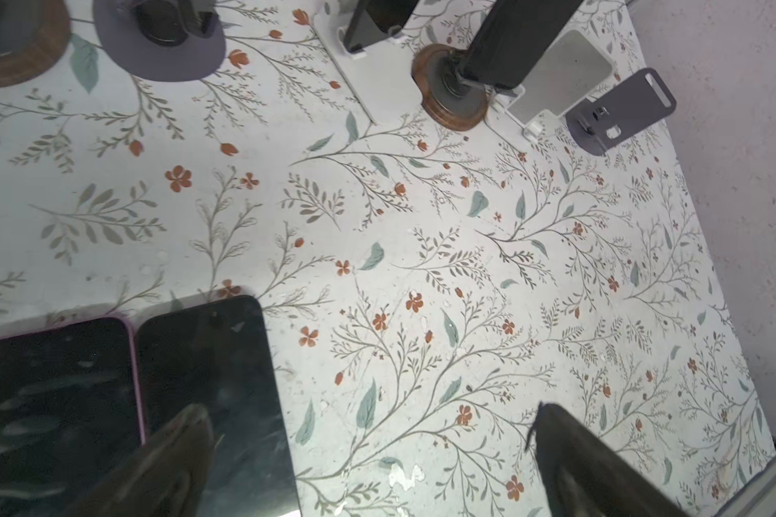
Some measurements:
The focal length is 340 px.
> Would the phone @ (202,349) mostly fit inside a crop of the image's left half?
Yes.
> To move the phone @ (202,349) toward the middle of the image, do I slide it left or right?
Right.
